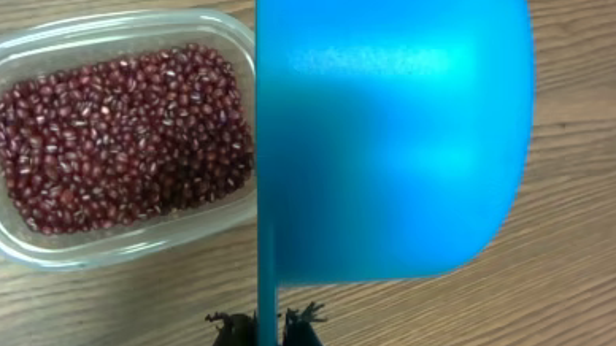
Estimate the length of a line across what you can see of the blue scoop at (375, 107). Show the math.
Real span ≈ 4.7 cm
Edge pixels: (257, 107), (531, 107)
Span in the image = 531 - 257 = 274 px
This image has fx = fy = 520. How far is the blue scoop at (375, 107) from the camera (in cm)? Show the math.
Distance from the camera = focal length × real span / span in the image = 520 × 4.7 / 274 = 8.9 cm
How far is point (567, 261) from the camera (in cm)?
43.4
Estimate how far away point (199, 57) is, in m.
0.295
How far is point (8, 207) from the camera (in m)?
0.255
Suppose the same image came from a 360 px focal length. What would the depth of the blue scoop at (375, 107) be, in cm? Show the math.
Distance from the camera = focal length × real span / span in the image = 360 × 4.7 / 274 = 6.2 cm
